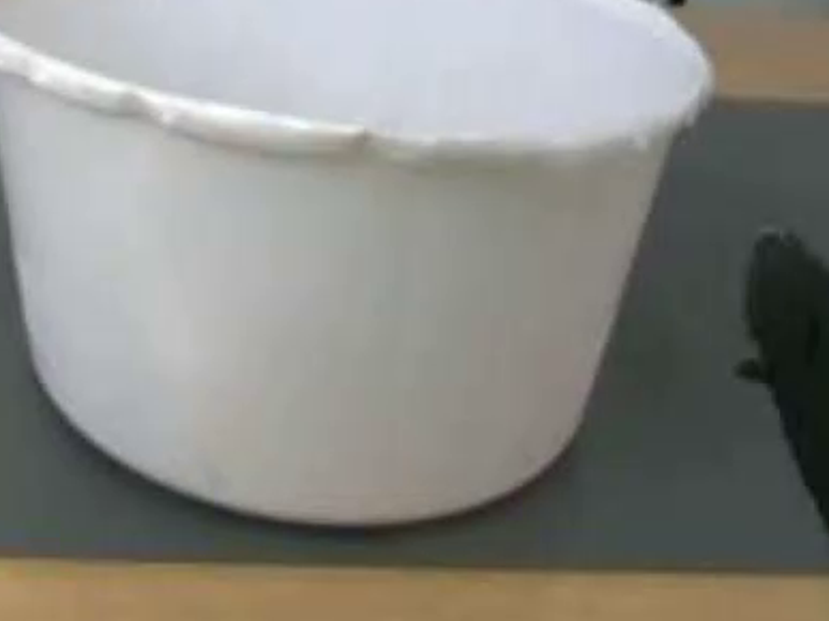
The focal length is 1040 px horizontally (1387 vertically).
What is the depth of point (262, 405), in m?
0.267
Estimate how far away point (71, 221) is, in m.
0.270
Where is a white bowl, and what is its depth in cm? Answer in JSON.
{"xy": [333, 174], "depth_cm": 23.6}
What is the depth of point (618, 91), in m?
0.342
